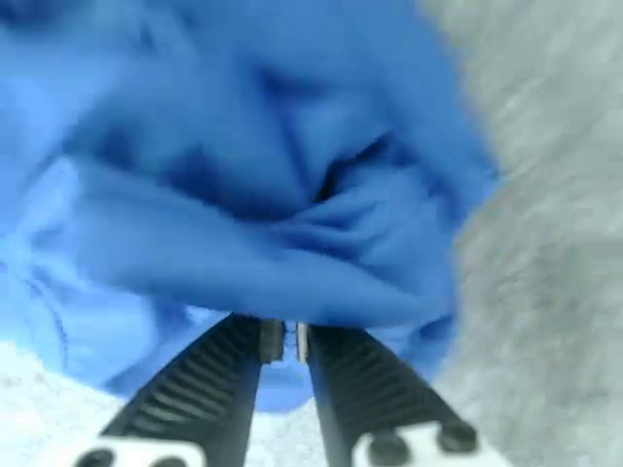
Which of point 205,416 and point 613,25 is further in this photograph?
point 613,25

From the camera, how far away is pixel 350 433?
0.082 m

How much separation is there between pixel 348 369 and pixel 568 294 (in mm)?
132

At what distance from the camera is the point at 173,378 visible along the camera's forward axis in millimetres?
94

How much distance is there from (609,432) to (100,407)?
0.841 ft

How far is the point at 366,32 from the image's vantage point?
126mm

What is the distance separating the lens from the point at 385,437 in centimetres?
7.7

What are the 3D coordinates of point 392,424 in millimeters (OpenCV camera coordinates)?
(16, 36, 83)

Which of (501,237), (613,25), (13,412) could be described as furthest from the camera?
(13,412)

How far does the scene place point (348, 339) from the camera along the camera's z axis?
0.112m

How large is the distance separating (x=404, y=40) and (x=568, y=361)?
166mm

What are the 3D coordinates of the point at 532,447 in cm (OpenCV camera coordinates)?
(11.7, 11.1, 23.1)

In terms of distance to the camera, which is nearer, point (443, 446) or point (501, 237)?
point (443, 446)

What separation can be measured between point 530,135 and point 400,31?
61 millimetres

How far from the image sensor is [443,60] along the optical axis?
0.442ft

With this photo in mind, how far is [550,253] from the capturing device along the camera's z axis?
6.95 inches

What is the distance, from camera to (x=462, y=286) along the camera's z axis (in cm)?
18.2

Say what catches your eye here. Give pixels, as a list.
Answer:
- blue shirt (292, 195)
